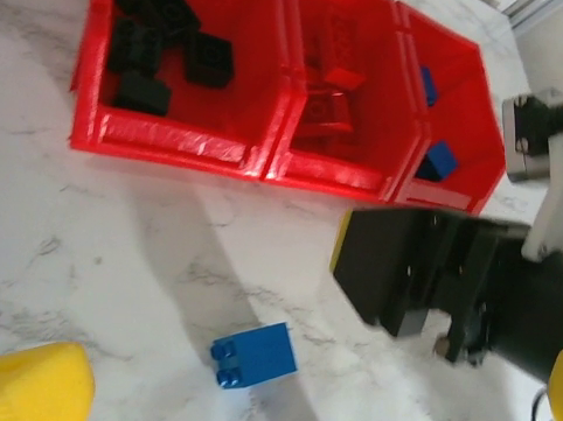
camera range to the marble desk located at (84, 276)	10.7 inches.
